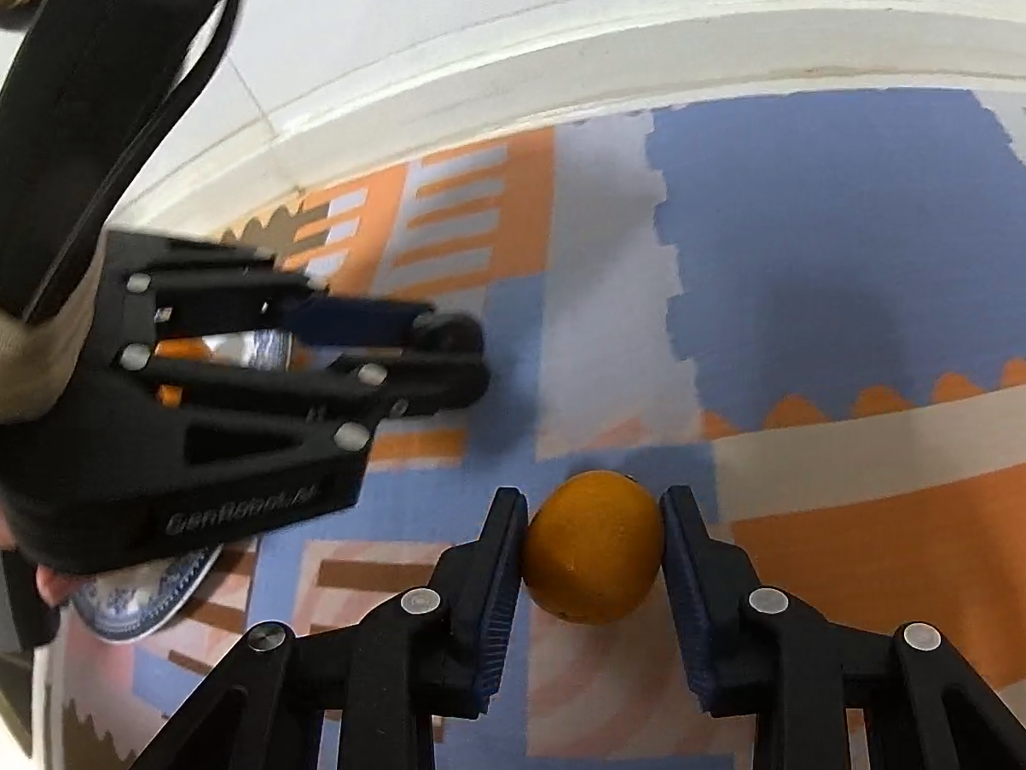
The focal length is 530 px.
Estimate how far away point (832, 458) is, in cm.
13.4
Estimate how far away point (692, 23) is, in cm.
23.0
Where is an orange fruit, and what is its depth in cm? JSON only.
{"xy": [595, 538], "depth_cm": 10.3}
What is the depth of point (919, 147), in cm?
19.4
